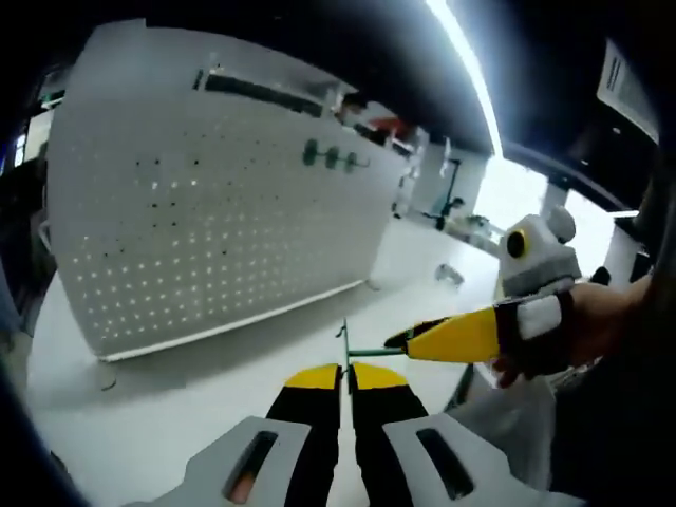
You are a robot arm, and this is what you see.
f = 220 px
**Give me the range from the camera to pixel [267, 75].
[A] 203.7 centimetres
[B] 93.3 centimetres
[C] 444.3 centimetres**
A

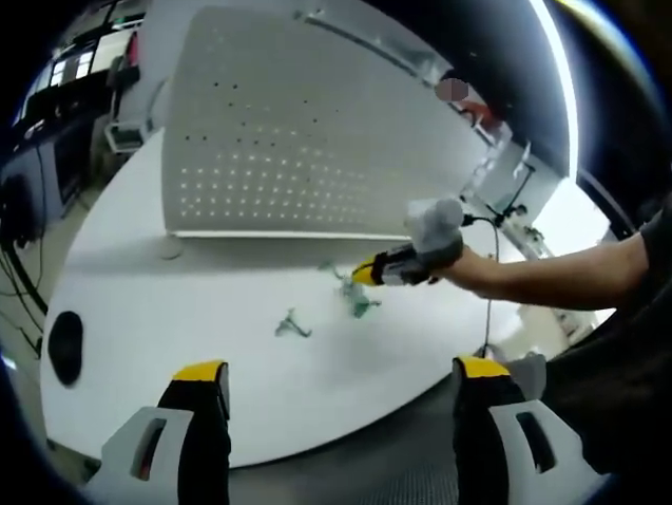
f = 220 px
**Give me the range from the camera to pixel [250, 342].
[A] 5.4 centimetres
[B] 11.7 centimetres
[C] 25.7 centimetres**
C

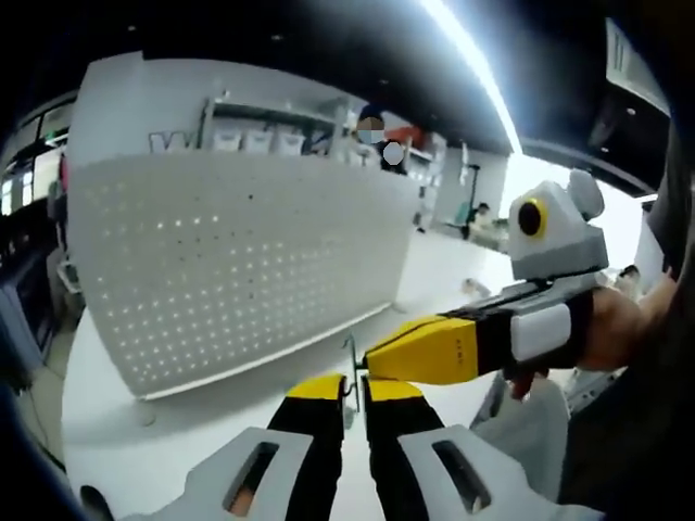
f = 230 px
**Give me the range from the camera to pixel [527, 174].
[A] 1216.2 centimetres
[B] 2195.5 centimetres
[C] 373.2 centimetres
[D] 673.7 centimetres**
C

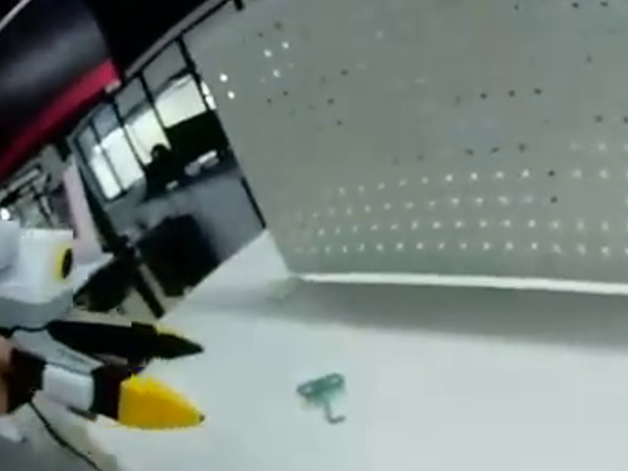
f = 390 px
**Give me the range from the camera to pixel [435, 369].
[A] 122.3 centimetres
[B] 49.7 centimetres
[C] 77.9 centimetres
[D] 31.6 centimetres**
D

